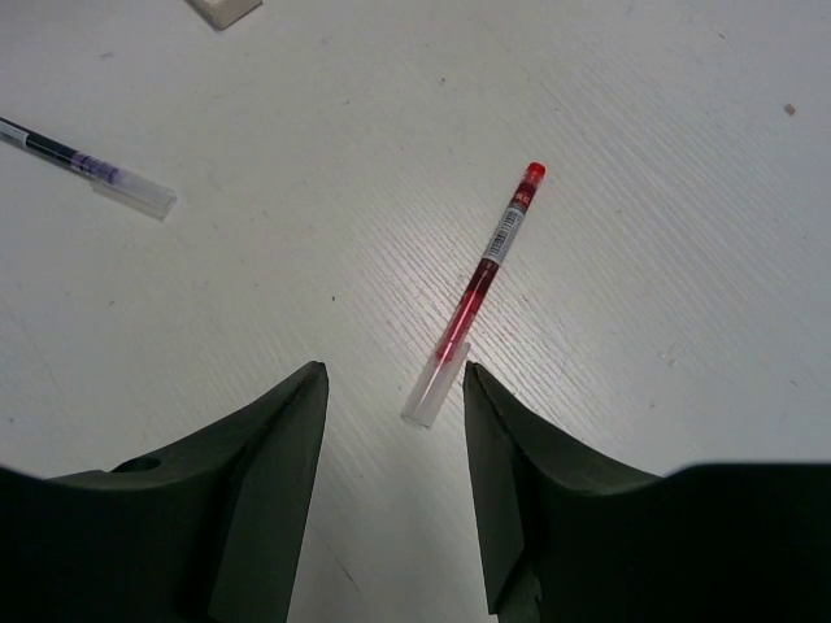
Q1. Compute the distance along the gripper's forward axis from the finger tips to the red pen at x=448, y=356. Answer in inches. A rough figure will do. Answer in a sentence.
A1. In the pointing direction, the distance still to close between the jaws and the red pen at x=448, y=356 is 2 inches.

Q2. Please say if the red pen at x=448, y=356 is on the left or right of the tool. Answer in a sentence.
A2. With respect to the fingers, the red pen at x=448, y=356 is located on the right.

